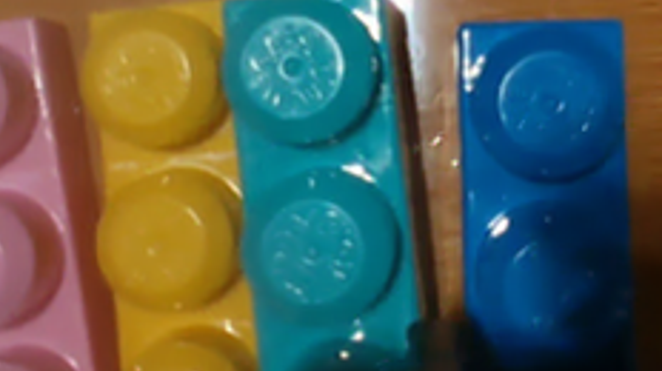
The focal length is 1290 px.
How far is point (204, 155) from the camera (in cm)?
25.6
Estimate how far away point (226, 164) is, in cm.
25.5
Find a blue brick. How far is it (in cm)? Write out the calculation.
Pixel: (546, 181)
Edge pixels: (463, 233), (628, 228)
Size in the image = √((628 − 463)² + (233 − 228)²) = 165 px
Real size ≈ 3.0 cm
Distance = focal length × real size / size in the image = 1290 × 3.0 / 165 = 23.5 cm
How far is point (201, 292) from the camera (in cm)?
24.6
